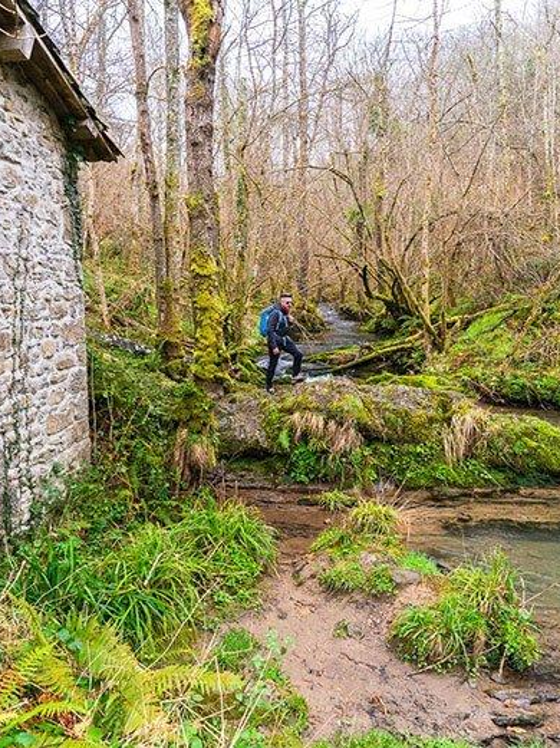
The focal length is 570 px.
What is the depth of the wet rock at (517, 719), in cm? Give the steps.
Edges: (491, 720), (543, 719)
True size ≈ 34.9 cm
Size in pixels = √((543 - 491)² + (720 - 719)²) = 52 px
Distance from the camera = focal length × true size / size in pixels = 570 × 34.9 / 52 = 382.6 cm
